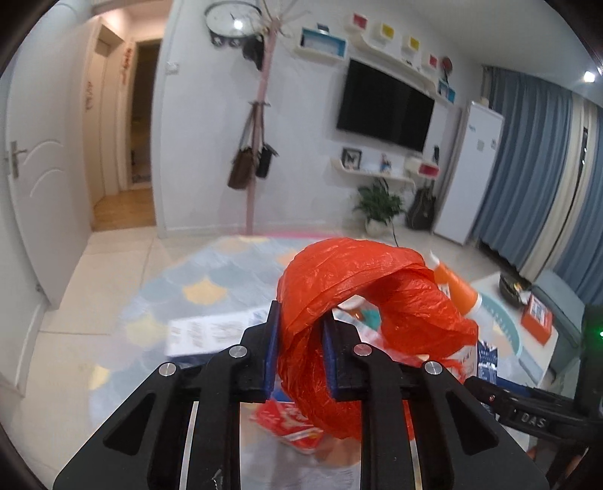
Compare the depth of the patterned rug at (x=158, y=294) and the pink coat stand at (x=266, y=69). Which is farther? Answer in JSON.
{"value": "pink coat stand"}
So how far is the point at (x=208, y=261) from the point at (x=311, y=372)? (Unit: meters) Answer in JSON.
{"value_m": 0.28}
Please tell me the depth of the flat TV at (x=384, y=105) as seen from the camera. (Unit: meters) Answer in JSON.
{"value_m": 1.60}
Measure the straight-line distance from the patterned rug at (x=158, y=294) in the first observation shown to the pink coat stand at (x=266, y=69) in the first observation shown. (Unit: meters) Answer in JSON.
{"value_m": 1.38}
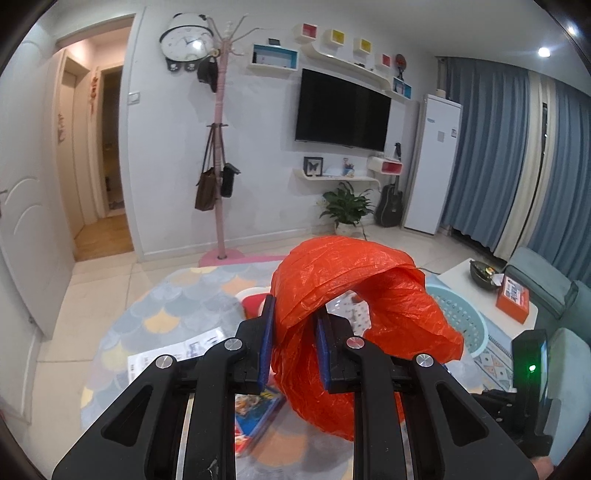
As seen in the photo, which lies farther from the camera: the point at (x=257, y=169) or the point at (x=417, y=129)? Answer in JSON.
{"value": "point at (x=417, y=129)"}
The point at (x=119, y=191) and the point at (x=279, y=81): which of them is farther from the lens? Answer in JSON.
{"value": "point at (x=119, y=191)"}
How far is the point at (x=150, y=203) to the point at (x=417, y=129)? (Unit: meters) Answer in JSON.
{"value_m": 2.95}
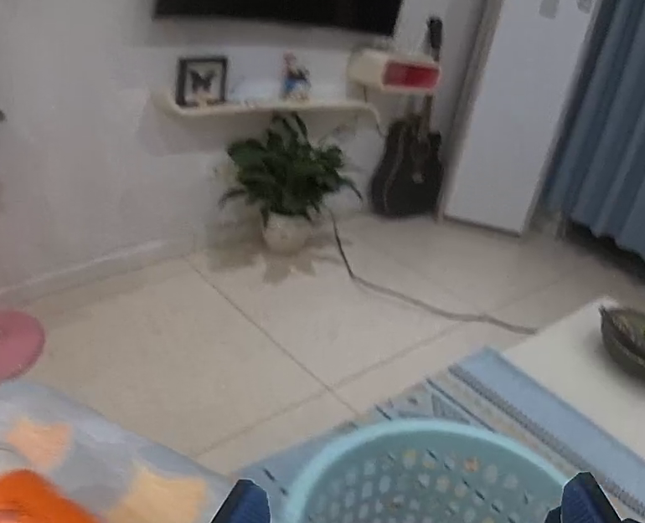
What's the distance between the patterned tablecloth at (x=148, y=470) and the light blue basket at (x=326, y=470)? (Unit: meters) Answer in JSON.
{"value_m": 0.17}
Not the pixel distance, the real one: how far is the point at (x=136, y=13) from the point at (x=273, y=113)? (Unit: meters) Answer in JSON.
{"value_m": 0.71}
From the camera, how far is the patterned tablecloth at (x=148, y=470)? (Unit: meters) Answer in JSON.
{"value_m": 0.26}
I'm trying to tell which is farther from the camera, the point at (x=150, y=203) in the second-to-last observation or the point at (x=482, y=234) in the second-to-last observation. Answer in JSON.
{"value": "point at (x=482, y=234) in the second-to-last observation"}
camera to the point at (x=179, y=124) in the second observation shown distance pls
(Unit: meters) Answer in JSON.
{"value_m": 1.26}
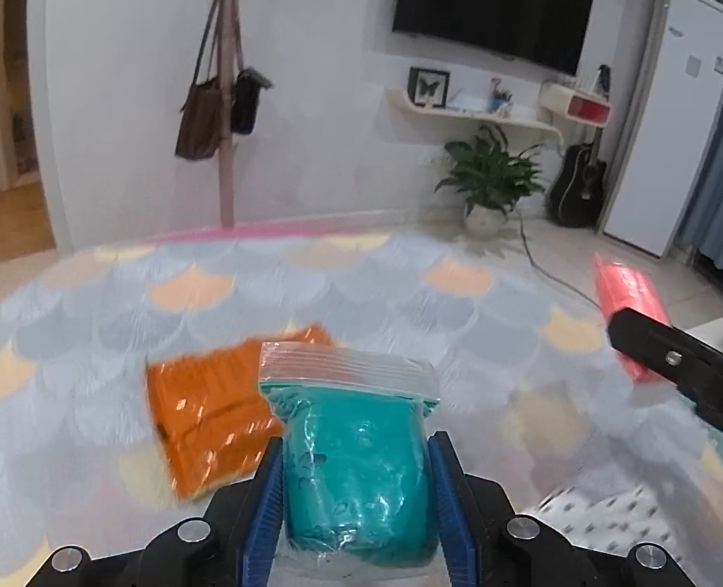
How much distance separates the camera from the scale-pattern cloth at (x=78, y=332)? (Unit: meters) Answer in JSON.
{"value_m": 0.24}
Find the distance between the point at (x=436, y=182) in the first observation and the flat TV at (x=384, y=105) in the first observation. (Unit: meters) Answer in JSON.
{"value_m": 1.28}
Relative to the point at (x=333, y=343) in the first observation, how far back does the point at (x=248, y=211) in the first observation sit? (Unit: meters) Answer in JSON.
{"value_m": 1.48}
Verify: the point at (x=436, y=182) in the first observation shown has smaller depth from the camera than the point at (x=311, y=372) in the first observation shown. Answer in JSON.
{"value": false}
